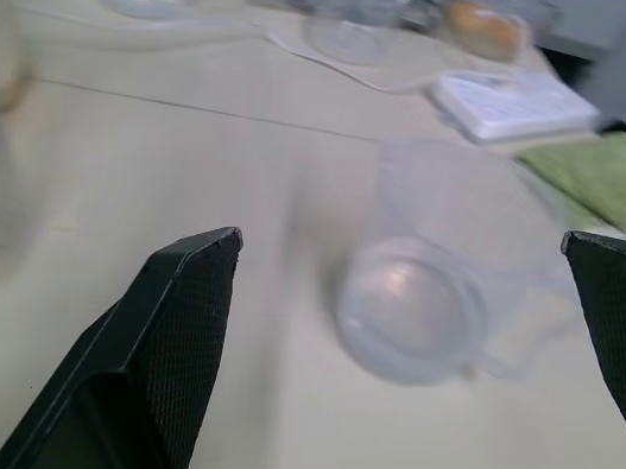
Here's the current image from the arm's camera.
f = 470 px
The camera sees the surface at column 444, row 126 at a depth of 46.8 cm.
The distance from the camera to the surface at column 195, row 363 is 7.6 cm.
Measured from the camera, the farther of the surface at column 393, row 366 and the surface at column 451, row 63 is the surface at column 451, row 63.
A straight line from the surface at column 393, row 366 to the surface at column 257, row 115 would be 24.5 cm long.
The z-distance from the camera to the surface at column 279, row 260 is 29.6 cm.
From the viewpoint of this photo, the surface at column 257, row 115 is 40.4 cm away.
Seen from the camera, the surface at column 250, row 133 lies at a depth of 38.3 cm.
